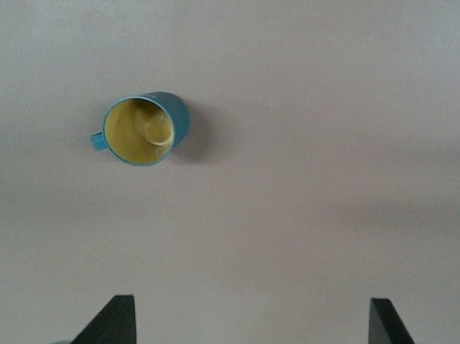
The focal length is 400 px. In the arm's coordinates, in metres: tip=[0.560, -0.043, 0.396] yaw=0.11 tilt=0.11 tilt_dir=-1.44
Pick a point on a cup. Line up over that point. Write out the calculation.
Cup: pixel (145, 126)
Going straight down, the gripper lands at: (270, 139)
Offset right in the picture ≈ -0.170 m
Offset up in the picture ≈ 0.021 m
Picture right, in the arm's axes = (cos(yaw), sin(yaw)) = (cos(0.11), sin(0.11)) = (0.994, 0.110)
Picture up, in the arm's axes = (-sin(yaw), cos(yaw)) = (-0.110, 0.994)
Move = offset right · picture right + offset up · picture up = -0.170 · (0.994, 0.110) + 0.021 · (-0.110, 0.994) = (-0.171, 0.002) m
Target = tip + move = (0.560, -0.043) + (-0.171, 0.002) = (0.389, -0.041) m
Length of the move = √((-0.171)² + 0.002²) = 0.171 m
Lined up already (within 0.02 m)? 0.171 ≥ 0.02, so no
